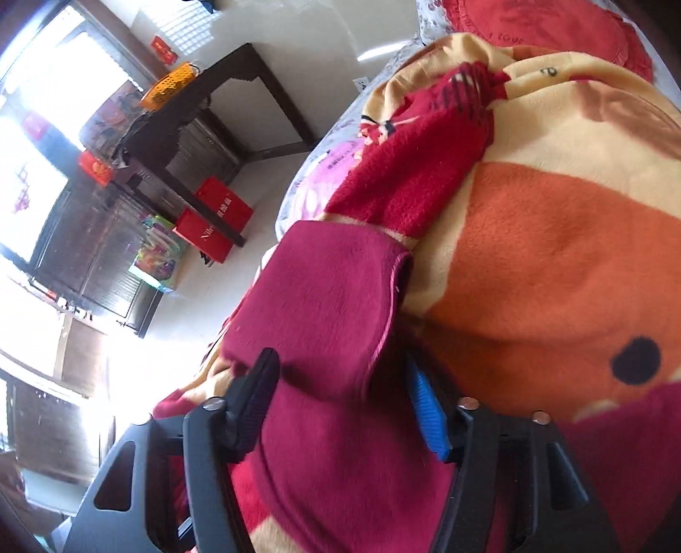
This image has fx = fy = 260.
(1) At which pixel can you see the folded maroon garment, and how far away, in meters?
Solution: (332, 306), 0.12 metres
